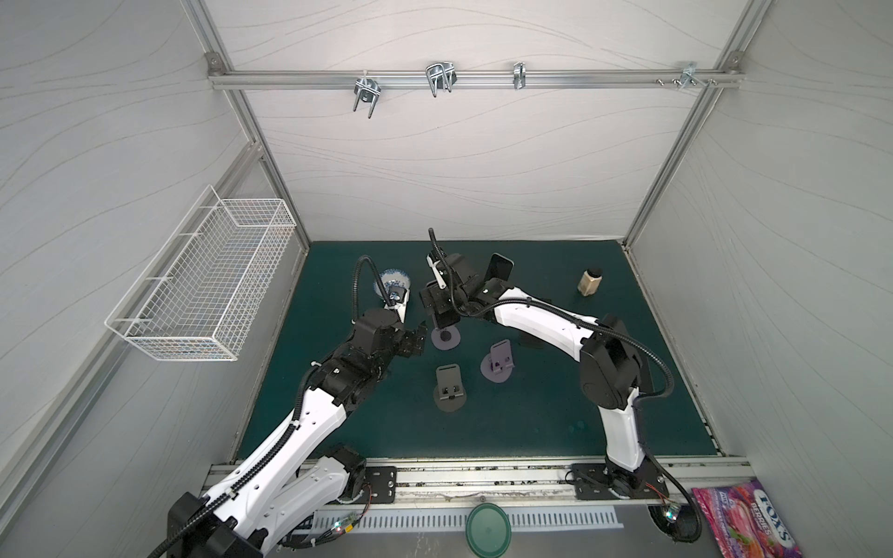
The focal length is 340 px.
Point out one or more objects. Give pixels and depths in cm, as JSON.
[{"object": "aluminium overhead rail", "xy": [462, 78], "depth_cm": 80.2}, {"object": "metal hook ring", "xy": [518, 80], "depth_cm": 79.8}, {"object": "white wire basket", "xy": [199, 297], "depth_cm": 69.4}]
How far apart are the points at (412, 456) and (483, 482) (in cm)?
17.3
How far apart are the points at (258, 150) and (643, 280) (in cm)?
128.9
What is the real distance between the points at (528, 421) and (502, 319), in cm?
37.0
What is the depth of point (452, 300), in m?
0.692
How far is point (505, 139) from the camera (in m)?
0.968
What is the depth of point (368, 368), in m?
0.569
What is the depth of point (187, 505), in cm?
39.5
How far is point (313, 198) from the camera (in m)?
1.127
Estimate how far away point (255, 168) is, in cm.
97.5
